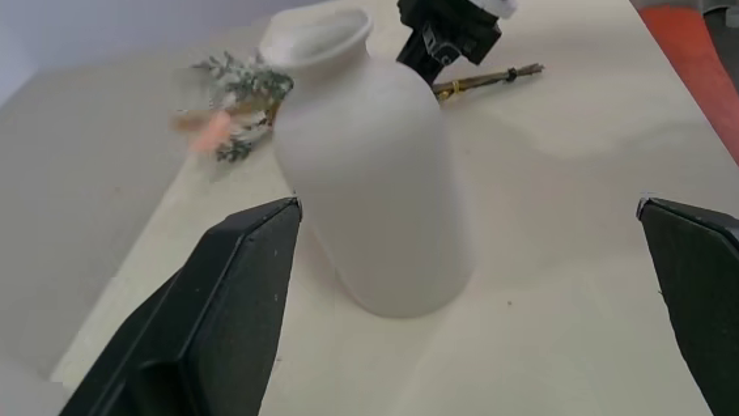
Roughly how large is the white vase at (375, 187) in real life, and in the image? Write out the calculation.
True size ≈ 14.4 cm
Edges: (322, 21), (417, 315)
Size in the image = √((417 - 322)² + (315 - 21)²) = 309 px
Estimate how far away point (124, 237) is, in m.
0.386
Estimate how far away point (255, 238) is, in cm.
8.0
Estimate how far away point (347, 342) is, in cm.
26.0
